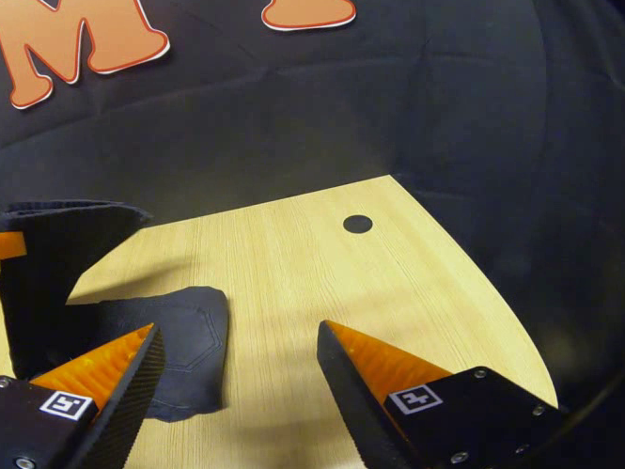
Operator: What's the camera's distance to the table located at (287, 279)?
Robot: The depth is 47.1 cm.
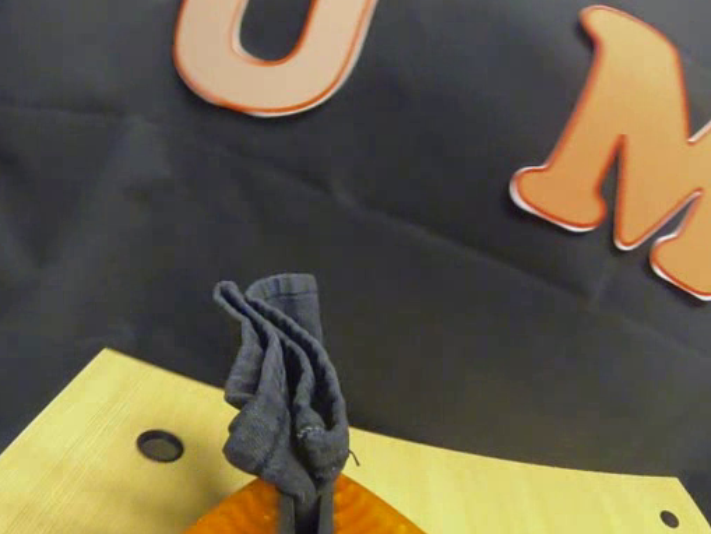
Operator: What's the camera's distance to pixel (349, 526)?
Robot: The depth is 9.3 cm.
